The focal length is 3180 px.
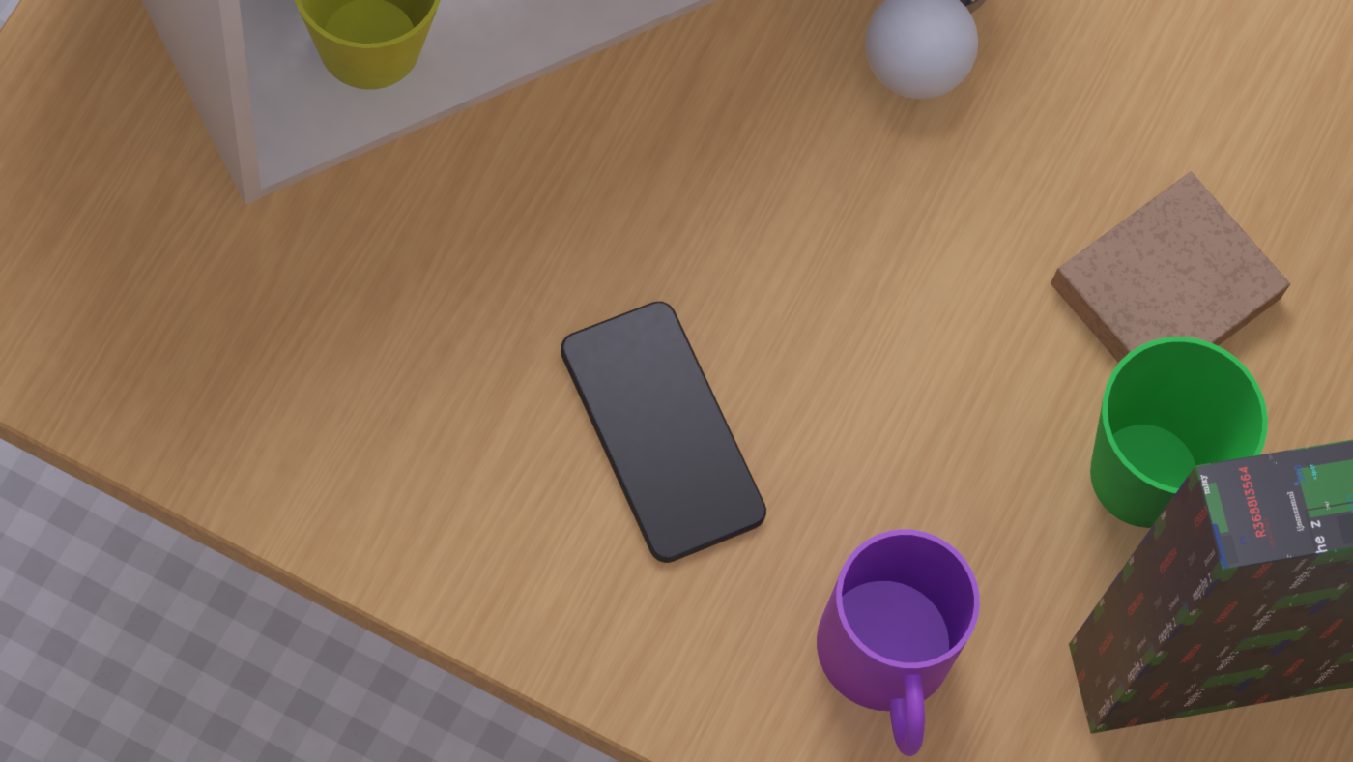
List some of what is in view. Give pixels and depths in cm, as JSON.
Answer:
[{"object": "ball", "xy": [921, 45], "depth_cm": 184.8}, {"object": "box", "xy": [1170, 274], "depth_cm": 185.0}]

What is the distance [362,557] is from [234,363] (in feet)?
0.452

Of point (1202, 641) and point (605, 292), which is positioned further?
point (605, 292)

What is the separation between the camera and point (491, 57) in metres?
1.882

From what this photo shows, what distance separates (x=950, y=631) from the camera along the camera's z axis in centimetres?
177.8

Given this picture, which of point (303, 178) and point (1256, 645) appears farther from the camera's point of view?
point (303, 178)

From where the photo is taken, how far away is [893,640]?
1782 millimetres

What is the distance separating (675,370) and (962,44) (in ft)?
0.839

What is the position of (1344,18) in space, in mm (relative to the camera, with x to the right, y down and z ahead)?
(409, -222, 1946)

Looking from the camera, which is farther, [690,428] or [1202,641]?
[690,428]

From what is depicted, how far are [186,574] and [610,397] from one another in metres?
0.980

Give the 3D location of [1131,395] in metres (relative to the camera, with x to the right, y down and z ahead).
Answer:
(0.257, 0.008, 1.798)

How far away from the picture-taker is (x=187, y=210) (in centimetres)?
184.5

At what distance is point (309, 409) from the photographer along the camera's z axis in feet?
5.932

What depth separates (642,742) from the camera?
1.755 metres

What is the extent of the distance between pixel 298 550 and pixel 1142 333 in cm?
50.0

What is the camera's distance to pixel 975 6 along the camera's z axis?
192.1 centimetres

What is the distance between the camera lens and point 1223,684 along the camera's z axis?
172.0cm
